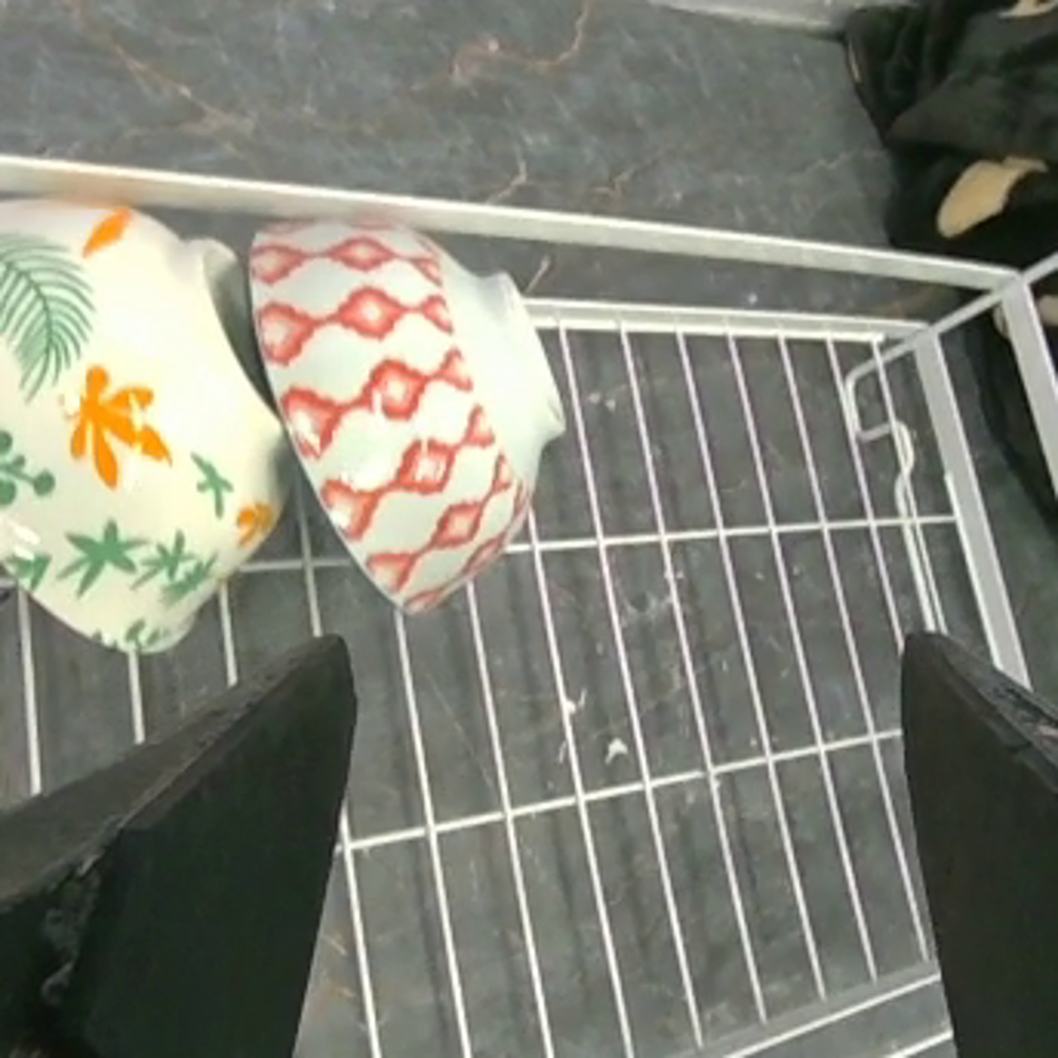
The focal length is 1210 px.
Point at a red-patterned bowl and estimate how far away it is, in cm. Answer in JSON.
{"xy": [407, 410], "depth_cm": 29.5}
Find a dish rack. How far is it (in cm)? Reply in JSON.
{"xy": [653, 235], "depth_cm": 39.3}
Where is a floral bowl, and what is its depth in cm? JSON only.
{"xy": [69, 429], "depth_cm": 25.1}
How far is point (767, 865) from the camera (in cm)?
46.9
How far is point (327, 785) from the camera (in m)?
0.133
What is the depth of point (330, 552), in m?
0.413
